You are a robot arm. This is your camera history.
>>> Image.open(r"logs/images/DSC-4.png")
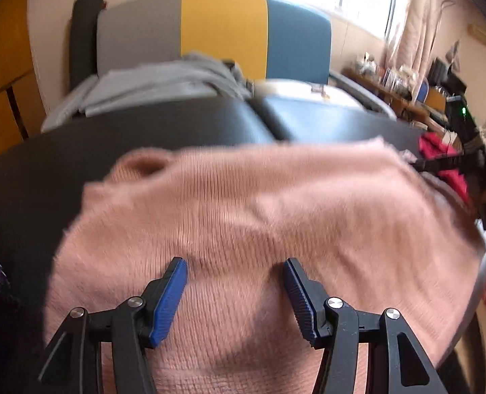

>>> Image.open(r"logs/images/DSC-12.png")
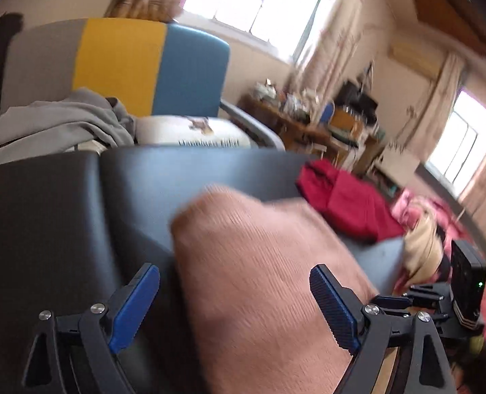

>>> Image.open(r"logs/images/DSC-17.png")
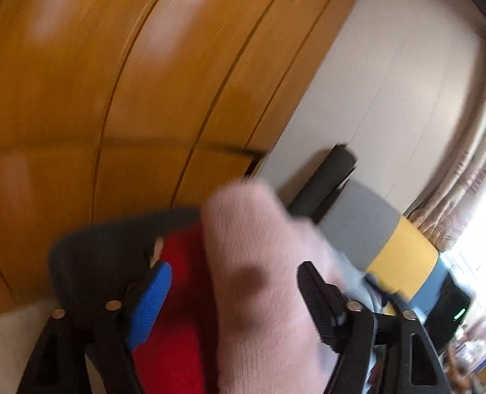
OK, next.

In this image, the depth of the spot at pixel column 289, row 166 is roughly 56 inches.
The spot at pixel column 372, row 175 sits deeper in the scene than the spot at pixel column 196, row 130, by 20 inches.
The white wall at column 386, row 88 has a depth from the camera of 39 inches.
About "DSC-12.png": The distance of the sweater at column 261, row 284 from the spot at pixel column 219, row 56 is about 43 inches.
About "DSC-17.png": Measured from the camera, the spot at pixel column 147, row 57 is 14 inches away.
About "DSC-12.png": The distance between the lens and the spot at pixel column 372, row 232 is 18 inches.
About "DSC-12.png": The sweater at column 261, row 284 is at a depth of 7 inches.
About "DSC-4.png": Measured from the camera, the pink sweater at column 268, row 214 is 5 inches away.
